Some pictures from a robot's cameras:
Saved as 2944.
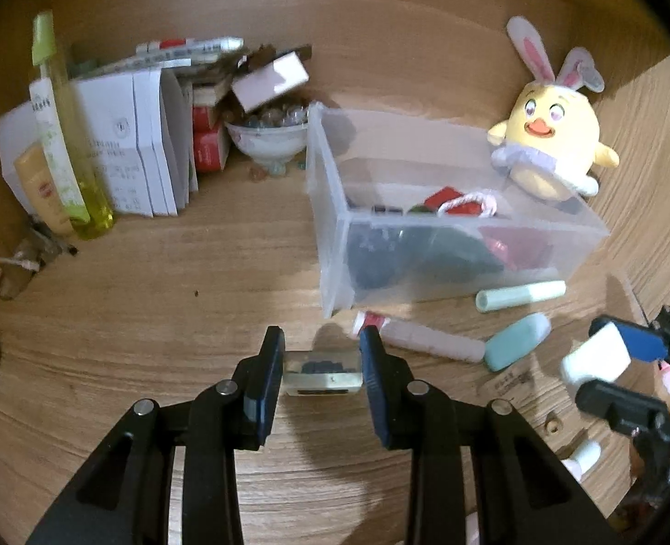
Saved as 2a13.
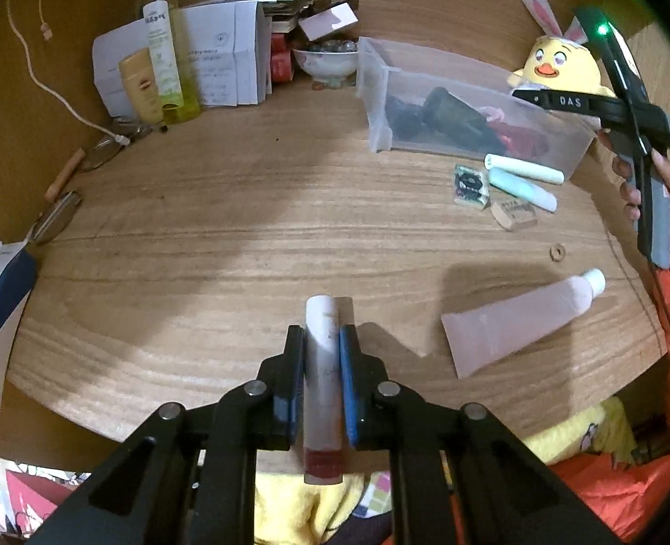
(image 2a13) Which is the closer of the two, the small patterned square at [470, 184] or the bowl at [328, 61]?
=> small patterned square
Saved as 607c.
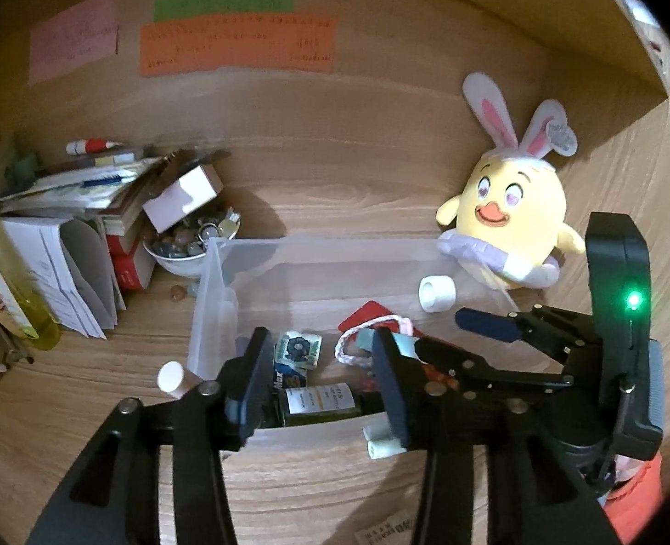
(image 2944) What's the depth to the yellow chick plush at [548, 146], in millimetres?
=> 255
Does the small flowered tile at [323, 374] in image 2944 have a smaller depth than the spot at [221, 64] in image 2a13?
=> yes
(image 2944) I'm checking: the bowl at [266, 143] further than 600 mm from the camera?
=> no
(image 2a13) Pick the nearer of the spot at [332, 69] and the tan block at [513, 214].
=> tan block at [513, 214]
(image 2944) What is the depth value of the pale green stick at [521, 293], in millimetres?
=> 185
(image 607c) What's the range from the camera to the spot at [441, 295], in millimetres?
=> 281
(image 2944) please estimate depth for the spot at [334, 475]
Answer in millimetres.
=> 112
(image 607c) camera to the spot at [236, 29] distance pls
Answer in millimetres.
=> 190
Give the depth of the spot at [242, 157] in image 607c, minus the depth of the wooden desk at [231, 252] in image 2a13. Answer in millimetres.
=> 128
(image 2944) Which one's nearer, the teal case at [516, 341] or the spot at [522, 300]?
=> teal case at [516, 341]
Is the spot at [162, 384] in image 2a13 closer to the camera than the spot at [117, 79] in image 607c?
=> yes
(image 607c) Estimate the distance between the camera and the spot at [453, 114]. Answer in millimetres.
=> 302
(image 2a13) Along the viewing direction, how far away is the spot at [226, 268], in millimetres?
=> 154
